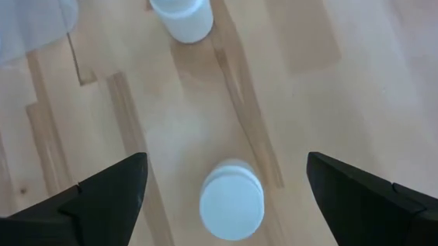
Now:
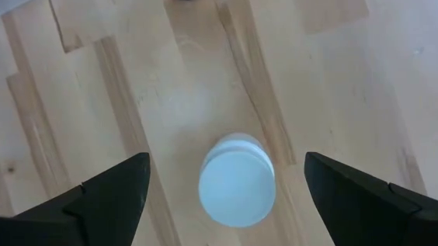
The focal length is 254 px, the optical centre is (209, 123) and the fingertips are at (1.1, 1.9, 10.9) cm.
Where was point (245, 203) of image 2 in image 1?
[239, 219]
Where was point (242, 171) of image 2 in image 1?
[237, 192]
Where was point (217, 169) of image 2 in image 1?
[215, 189]
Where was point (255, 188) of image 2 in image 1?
[247, 207]
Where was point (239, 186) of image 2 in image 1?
[234, 204]
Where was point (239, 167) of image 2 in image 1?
[234, 188]
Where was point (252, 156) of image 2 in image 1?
[244, 179]
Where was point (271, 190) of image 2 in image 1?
[260, 209]
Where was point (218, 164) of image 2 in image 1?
[216, 185]
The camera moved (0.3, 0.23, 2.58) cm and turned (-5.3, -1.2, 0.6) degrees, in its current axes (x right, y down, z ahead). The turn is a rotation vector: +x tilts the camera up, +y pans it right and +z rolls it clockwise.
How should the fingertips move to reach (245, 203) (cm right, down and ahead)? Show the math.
Same point in image 1: (239, 219)
Lens distortion: small
Without the rotation = (239, 219) rotated by (5.3, 1.2, -0.6) degrees = (244, 193)
Parallax in y = 193 − 203 = -10 px
Pixels from centre = 193 − 123 = 70 px
Depth = (focal length × move down − pixels from centre × move ahead) / parallax = (254 × 0.23 − 70 × 2.58) / (-10) = (58.42 − 180.6) / (-10) = -122.18 / (-10) = 12.2 cm
Right of the camera = (x − centre x) × depth / focal length = (245 − 209) × 12.2 / 254 = 1.7 cm
Down from the camera = (y − centre y) × depth / focal length = (203 − 123) × 12.2 / 254 = 3.8 cm
From the fingertips = (right, down, depth) − fingertips = (1.7, 3.8, 12.2) − (1.1, 1.9, 10.9) = (0.6, 1.9, 1.3) cm
If I closed now, would that point be between the fingertips? no
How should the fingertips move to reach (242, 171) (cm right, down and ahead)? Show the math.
Same point in image 1: (237, 192)
Lens distortion: small
Without the rotation = (237, 192) rotated by (5.3, 1.2, -0.6) degrees = (242, 167)
Parallax in y = 167 − 171 = -4 px, too small to triangulate
Estimated depth ≈ 11.4 cm
Right of the camera = (x − centre x) × depth / focal length = (242 − 209) × 11.4 / 254 = 1.5 cm
Down from the camera = (y − centre y) × depth / focal length = (171 − 123) × 11.4 / 254 = 2.2 cm
From the fingertips = (right, down, depth) − fingertips = (1.5, 2.2, 11.4) − (1.1, 1.9, 10.9) = (0.4, 0.3, 0.5) cm
If I closed now, would that point be between the fingertips? yes
